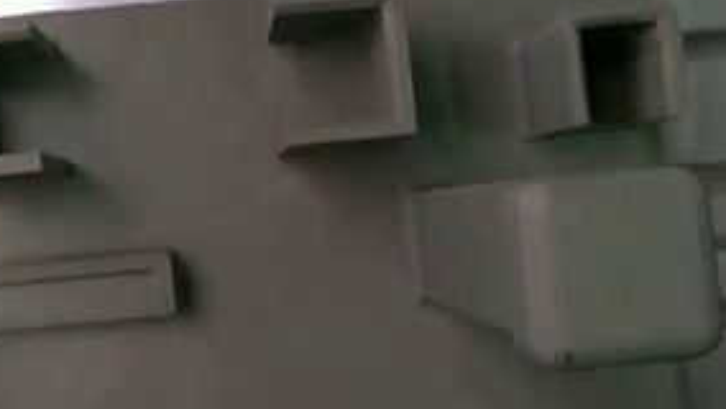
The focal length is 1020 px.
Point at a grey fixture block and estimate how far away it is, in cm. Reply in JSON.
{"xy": [594, 264], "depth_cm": 15.0}
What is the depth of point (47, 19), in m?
0.290
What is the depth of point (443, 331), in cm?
28.7
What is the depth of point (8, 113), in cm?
29.0
